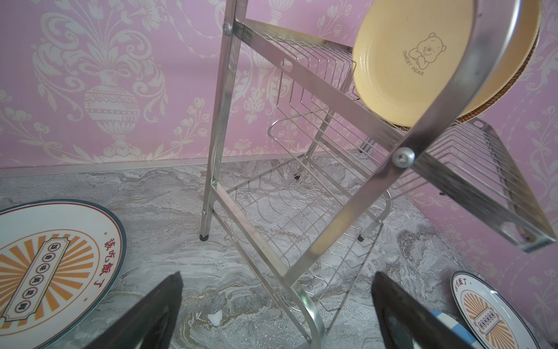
depth to the cream plate at pixel 62,239: 29.3 cm
side shift to align with the dish rack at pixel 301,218: 6.1 cm to the right
the cream plate at pixel 62,239 offset left or right of the jaws: 32.2 cm to the left
TCP to the dish rack along tool axis: 32.4 cm
